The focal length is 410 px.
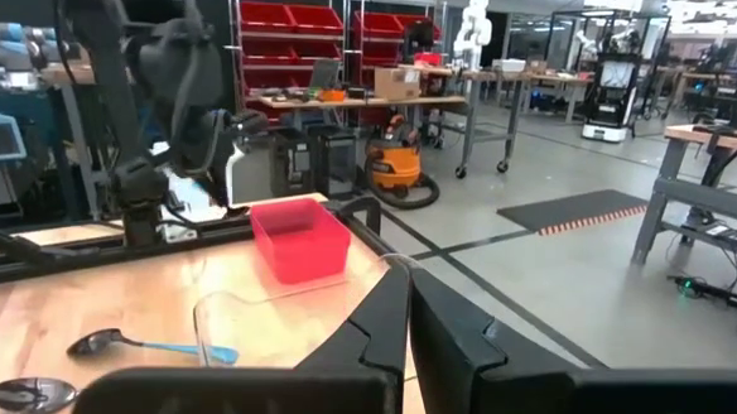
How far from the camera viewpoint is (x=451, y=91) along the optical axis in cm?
369.9

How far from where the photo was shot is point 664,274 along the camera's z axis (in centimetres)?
232.7

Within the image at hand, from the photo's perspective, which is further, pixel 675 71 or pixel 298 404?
pixel 675 71

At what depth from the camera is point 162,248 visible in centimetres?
67.6

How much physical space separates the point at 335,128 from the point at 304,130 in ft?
0.866

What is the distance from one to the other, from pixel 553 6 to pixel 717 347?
4.883 metres

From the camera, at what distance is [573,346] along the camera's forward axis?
173.5cm

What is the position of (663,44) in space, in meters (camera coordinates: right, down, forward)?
(3.675, -2.024, 5.069)

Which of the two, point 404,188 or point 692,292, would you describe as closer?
point 692,292

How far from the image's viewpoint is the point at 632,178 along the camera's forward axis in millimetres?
3985

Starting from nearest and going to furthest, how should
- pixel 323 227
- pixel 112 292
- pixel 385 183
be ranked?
pixel 112 292
pixel 323 227
pixel 385 183

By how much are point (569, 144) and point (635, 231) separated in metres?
2.634

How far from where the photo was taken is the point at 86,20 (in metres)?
0.549

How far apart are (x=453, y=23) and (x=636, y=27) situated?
2.269 metres

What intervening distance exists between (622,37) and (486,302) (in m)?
4.783

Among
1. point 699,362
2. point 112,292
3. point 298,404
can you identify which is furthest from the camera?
point 699,362

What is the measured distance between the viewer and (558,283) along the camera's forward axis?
2197 millimetres

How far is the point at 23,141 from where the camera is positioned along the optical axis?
6.654 feet

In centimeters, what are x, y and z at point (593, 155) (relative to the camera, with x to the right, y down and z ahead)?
(263.1, -59.7, 474.3)

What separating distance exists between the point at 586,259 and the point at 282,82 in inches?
120.30

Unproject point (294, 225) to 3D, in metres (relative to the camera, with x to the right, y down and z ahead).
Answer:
(-0.141, 0.035, 0.768)

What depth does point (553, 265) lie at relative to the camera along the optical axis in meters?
2.366

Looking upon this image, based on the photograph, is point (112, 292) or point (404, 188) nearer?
point (112, 292)
